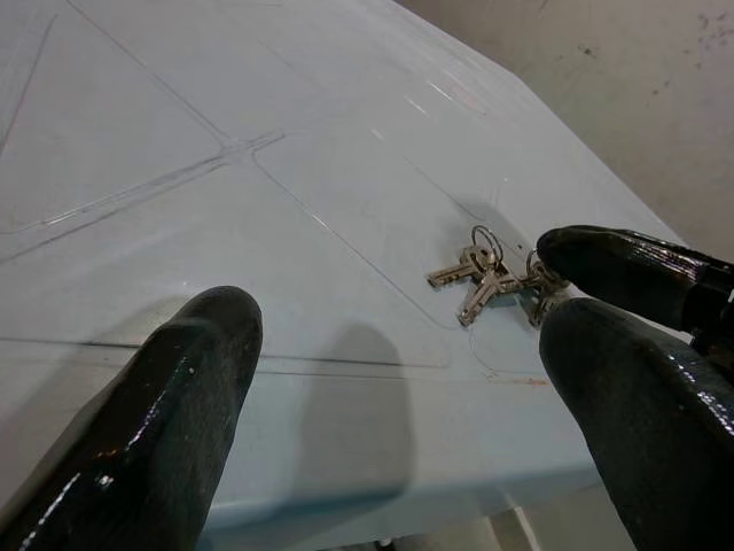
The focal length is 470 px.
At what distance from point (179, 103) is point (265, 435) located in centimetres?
14.0

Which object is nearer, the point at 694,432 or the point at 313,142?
the point at 694,432

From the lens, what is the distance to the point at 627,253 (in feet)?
0.590

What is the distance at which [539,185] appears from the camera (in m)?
0.403

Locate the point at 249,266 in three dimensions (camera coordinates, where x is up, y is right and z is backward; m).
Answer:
(0.003, -0.036, -0.138)

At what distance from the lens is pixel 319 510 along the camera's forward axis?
0.342 feet

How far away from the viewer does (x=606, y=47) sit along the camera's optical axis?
104.3 centimetres

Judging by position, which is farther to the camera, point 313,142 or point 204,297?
point 313,142

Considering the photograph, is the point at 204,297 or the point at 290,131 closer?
the point at 204,297

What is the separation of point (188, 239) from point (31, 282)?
1.63 inches

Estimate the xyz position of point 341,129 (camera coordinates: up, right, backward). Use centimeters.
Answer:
(8.0, -1.7, -25.2)

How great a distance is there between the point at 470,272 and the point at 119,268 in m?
0.143

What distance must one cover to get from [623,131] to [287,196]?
103.0 cm

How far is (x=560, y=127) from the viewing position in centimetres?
77.2

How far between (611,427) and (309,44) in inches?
13.11

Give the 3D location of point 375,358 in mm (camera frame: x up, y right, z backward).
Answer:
(-25, 1, -140)

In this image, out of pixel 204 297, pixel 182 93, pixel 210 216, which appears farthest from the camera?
pixel 182 93

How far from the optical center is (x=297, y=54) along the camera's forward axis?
0.997ft

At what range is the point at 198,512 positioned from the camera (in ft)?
0.241

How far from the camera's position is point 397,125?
310mm

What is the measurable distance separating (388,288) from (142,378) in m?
0.112

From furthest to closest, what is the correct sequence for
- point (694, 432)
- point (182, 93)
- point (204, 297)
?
point (182, 93), point (204, 297), point (694, 432)

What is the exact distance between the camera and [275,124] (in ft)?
0.702
